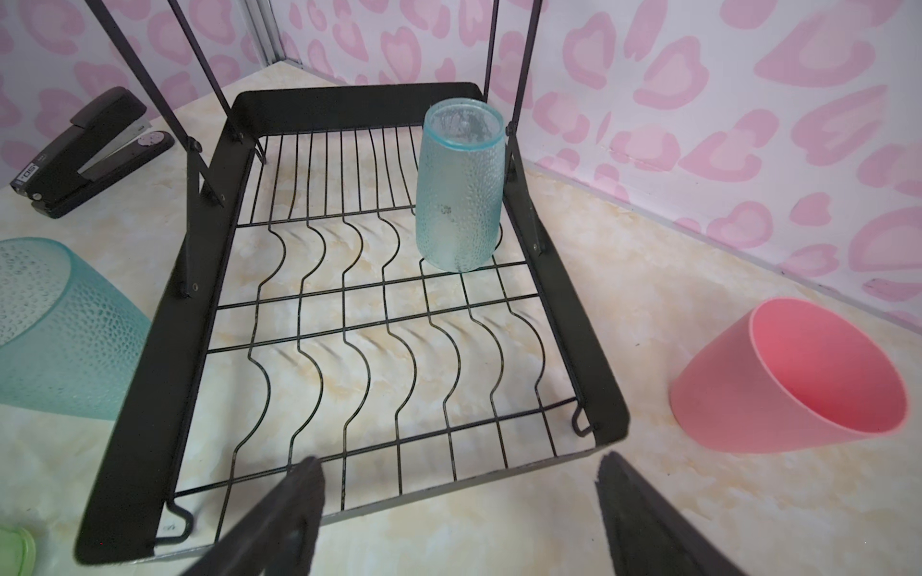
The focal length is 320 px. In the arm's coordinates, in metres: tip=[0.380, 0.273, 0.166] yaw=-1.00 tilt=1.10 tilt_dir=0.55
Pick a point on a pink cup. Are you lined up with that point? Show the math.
Pink cup: pixel (766, 387)
Where the gripper would land if it went straight down: (446, 512)
Error right in the image ~ 0.178 m
Error up in the image ~ 0.047 m
Image right, in the arm's axes = (cos(yaw), sin(yaw)) = (cos(-1.00), sin(-1.00)) = (0.540, -0.841)
Image up, in the arm's axes = (-sin(yaw), cos(yaw)) = (0.841, 0.540)
Move = error right * image right + error up * image up = 0.178 * (0.540, -0.841) + 0.047 * (0.841, 0.540) = (0.136, -0.124) m
Target = tip + move = (0.380, 0.273) + (0.136, -0.124) = (0.516, 0.149) m
Distance to move = sqrt(0.136**2 + (-0.124)**2) = 0.184 m
Lined up (within 0.02 m)? 0.184 >= 0.02, so no
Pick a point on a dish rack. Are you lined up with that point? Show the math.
Dish rack: pixel (379, 363)
Where the gripper would land if it went straight down: (446, 512)
Error right in the image ~ -0.053 m
Error up in the image ~ 0.091 m
Image right, in the arm's axes = (cos(yaw), sin(yaw)) = (cos(-1.00), sin(-1.00)) = (0.540, -0.841)
Image up, in the arm's axes = (-sin(yaw), cos(yaw)) = (0.841, 0.540)
Move = error right * image right + error up * image up = -0.053 * (0.540, -0.841) + 0.091 * (0.841, 0.540) = (0.048, 0.094) m
Target = tip + move = (0.380, 0.273) + (0.048, 0.094) = (0.428, 0.367) m
Distance to move = sqrt(0.048**2 + 0.094**2) = 0.106 m
Lined up (within 0.02 m)? 0.106 >= 0.02, so no
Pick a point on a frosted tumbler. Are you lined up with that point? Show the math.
Frosted tumbler: pixel (462, 154)
Where the gripper would land if it went straight down: (446, 512)
Error right in the image ~ 0.007 m
Error up in the image ~ 0.182 m
Image right, in the arm's axes = (cos(yaw), sin(yaw)) = (cos(-1.00), sin(-1.00)) = (0.540, -0.841)
Image up, in the arm's axes = (-sin(yaw), cos(yaw)) = (0.841, 0.540)
Move = error right * image right + error up * image up = 0.007 * (0.540, -0.841) + 0.182 * (0.841, 0.540) = (0.157, 0.092) m
Target = tip + move = (0.380, 0.273) + (0.157, 0.092) = (0.537, 0.365) m
Distance to move = sqrt(0.157**2 + 0.092**2) = 0.182 m
Lined up (within 0.02 m)? 0.182 >= 0.02, so no
